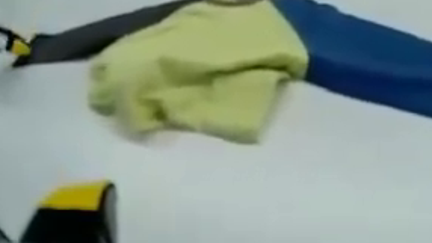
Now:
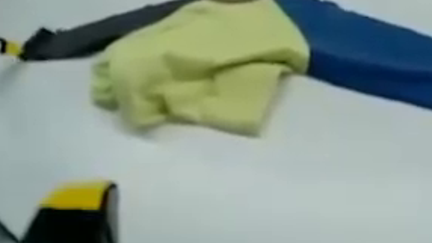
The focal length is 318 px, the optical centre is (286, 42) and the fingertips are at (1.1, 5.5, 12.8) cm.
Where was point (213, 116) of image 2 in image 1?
[211, 122]
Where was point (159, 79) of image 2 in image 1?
[156, 84]
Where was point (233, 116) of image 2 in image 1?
[231, 123]
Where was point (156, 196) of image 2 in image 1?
[153, 202]
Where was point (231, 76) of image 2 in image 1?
[229, 82]
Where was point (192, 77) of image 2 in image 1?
[189, 83]
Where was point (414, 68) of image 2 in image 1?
[413, 74]
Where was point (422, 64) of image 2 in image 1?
[420, 70]
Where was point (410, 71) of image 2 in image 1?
[408, 77]
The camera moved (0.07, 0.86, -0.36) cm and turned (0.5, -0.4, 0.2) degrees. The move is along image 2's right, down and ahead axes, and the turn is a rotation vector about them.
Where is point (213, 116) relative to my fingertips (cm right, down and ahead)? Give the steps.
Match in image 1: (211, 122)
Lens distortion: small
Corrected for the turn = (211, 122) rotated by (-0.5, 0.4, -0.2) degrees = (213, 125)
Disparity in y = 125 − 116 = 9 px, too small to triangulate
Estimated depth ≈ 31.8 cm
Right of the camera ≈ -7.5 cm
Down from the camera ≈ 7.6 cm
Offset = (right, down, depth) − fingertips = (-7.5, 7.6, 31.8) − (1.1, 5.5, 12.8) = (-8.6, 2.1, 19.0) cm
Between the fingers? no
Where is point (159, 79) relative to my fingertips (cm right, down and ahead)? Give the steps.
Match in image 1: (156, 84)
Lens distortion: too large to triangulate
Estimated depth ≈ 32.4 cm
Right of the camera ≈ -13.7 cm
Down from the camera ≈ 4.0 cm
Offset = (right, down, depth) − fingertips = (-13.7, 4.0, 32.4) − (1.1, 5.5, 12.8) = (-14.8, -1.5, 19.6) cm
Between the fingers? no
